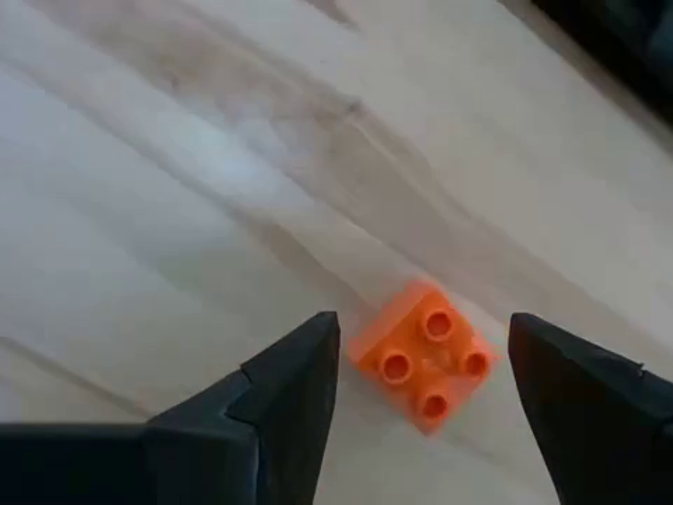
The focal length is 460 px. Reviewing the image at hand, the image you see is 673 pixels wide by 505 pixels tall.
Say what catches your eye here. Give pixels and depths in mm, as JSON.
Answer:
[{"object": "small orange four-stud block", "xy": [422, 357], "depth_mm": 126}]

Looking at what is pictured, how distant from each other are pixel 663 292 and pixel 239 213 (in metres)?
0.15

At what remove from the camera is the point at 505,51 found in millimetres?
145

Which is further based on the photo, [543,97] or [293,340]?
[543,97]

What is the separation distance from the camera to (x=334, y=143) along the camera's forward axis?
13.9 cm

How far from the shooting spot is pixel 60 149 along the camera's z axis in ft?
0.43

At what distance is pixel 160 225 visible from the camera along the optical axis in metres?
0.13

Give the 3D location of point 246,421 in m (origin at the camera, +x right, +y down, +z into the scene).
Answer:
(-0.012, 0.022, 0.061)

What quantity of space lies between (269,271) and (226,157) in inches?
1.38

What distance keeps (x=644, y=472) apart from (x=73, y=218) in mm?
141

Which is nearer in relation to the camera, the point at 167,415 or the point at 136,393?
the point at 167,415

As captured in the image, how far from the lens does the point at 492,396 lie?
147 mm

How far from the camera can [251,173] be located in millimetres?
137

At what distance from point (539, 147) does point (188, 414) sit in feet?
0.44

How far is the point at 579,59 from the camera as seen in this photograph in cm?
14.8

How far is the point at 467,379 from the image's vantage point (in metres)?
0.13

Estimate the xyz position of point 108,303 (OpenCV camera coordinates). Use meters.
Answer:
(-0.063, 0.014, 0.133)
